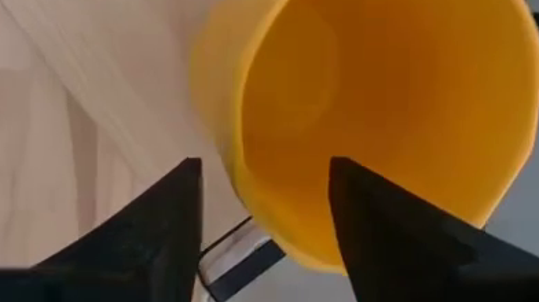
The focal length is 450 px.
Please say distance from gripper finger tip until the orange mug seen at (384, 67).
8.6 cm
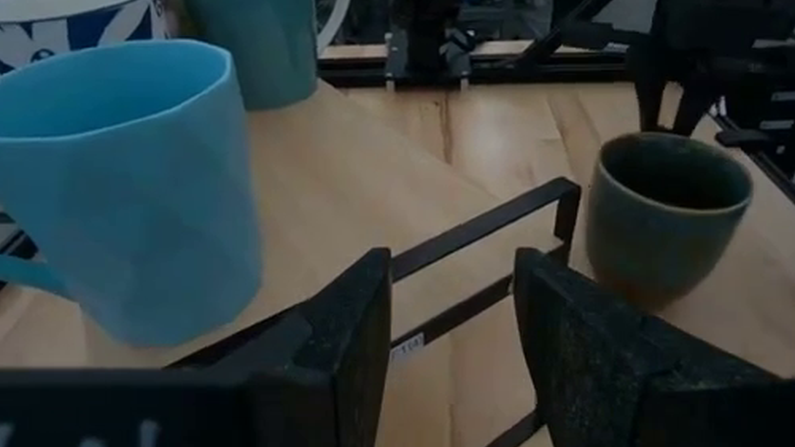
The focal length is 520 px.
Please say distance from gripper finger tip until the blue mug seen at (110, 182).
11.1 cm
